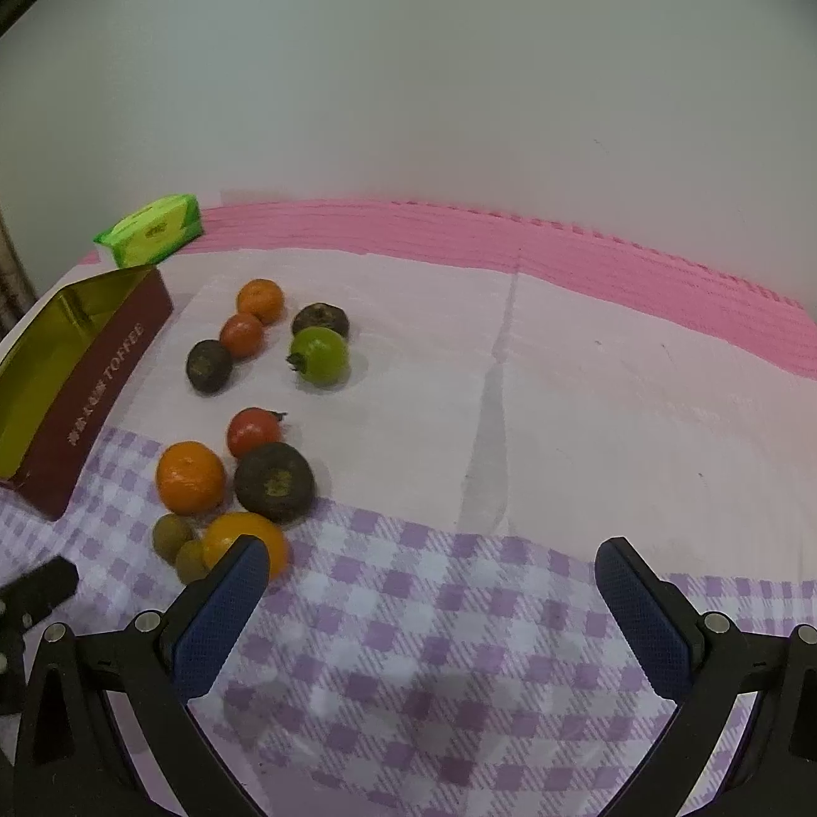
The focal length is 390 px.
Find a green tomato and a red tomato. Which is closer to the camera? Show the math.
Green tomato: pixel (319, 352), depth ≈ 22.1 cm
Red tomato: pixel (252, 427), depth ≈ 19.0 cm
Compare the depths: 19.0 < 22.1
Closer to the camera: red tomato
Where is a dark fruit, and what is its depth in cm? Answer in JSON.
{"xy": [273, 477], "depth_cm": 17.4}
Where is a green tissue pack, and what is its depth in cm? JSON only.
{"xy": [169, 222], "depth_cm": 35.1}
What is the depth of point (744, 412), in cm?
24.4
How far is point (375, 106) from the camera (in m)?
0.337
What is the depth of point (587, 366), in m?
0.262
